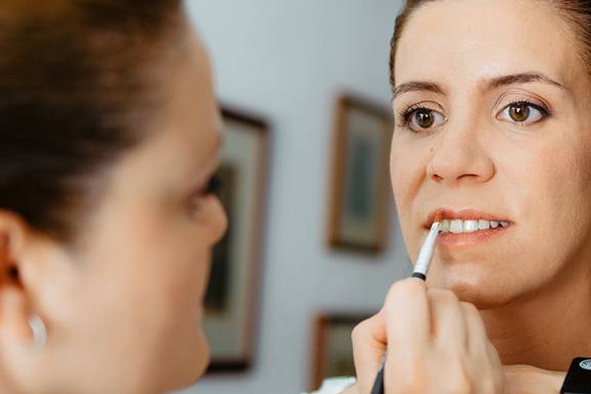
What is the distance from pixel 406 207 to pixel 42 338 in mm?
680

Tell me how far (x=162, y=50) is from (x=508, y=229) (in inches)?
23.6

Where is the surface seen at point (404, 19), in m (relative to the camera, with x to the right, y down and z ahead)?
(0.16, -0.25, 1.27)

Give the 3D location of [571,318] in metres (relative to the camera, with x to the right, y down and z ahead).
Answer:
(0.37, 0.16, 1.18)

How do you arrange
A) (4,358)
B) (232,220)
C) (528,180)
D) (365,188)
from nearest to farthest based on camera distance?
(4,358)
(528,180)
(232,220)
(365,188)

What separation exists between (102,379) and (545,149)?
2.24ft

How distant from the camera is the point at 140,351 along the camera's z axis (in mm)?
602

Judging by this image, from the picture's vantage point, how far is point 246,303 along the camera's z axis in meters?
2.33

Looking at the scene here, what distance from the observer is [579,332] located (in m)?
1.18

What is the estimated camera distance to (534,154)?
1.08m

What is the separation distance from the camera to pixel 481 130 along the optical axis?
1099 millimetres

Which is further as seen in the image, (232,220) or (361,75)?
(361,75)

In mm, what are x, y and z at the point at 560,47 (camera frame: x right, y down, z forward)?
(338, -191, 1118)

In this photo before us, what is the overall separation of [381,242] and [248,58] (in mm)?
852

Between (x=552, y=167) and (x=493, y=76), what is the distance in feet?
0.44

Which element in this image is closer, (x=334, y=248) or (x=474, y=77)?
(x=474, y=77)

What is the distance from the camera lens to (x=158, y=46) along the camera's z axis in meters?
0.60

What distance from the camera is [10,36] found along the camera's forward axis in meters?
0.52

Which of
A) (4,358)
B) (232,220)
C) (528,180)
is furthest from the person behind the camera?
(232,220)

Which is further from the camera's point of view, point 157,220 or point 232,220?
point 232,220

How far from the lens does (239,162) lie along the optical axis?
231 cm

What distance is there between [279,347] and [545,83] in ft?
4.99

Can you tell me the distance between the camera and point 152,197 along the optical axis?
58 cm
